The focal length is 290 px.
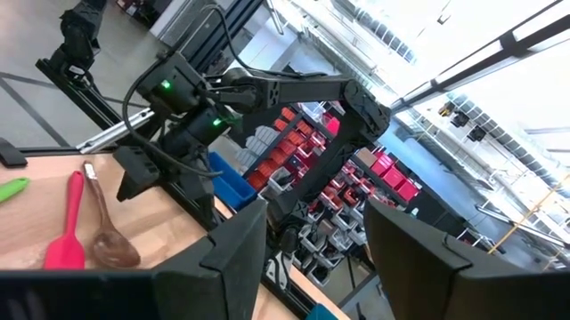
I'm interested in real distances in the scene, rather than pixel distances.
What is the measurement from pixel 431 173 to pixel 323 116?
259.1cm

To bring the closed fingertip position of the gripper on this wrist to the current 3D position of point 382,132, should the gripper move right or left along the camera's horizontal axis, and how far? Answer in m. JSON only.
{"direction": "right", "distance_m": 0.172}

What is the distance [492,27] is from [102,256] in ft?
11.272

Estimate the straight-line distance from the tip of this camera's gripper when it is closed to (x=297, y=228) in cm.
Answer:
49.6

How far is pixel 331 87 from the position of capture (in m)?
0.484

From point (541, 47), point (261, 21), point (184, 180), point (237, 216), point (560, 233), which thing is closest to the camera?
point (237, 216)

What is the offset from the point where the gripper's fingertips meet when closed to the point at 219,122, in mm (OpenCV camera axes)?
(-111, -77, 320)

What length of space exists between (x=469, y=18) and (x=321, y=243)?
258.1cm

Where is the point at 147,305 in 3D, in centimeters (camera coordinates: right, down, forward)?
(-1.7, 1.8, 3.5)

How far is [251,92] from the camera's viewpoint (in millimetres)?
418

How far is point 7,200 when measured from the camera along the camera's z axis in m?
0.332

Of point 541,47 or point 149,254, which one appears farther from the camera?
point 541,47

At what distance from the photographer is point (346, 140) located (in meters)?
0.548

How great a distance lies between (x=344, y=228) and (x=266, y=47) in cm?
370.6

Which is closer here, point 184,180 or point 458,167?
point 184,180

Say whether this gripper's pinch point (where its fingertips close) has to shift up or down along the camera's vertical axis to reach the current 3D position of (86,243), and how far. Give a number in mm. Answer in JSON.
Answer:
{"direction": "down", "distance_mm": 87}

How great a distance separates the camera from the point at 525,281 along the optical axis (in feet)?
0.137

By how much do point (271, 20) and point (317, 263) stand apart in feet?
13.667

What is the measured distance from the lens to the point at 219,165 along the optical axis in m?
2.417

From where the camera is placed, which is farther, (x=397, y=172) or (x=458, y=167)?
(x=458, y=167)

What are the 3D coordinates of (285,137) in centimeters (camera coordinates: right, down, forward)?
(-1.1, -21.8, 262.7)

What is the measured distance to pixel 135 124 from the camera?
572mm

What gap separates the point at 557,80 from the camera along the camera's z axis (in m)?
2.624

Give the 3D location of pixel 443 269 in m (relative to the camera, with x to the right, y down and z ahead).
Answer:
(0.033, 0.023, 0.060)

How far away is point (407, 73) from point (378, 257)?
167.43 inches

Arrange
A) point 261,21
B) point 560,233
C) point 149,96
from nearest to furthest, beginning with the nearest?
point 149,96, point 560,233, point 261,21

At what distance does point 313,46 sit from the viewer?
465.8 cm
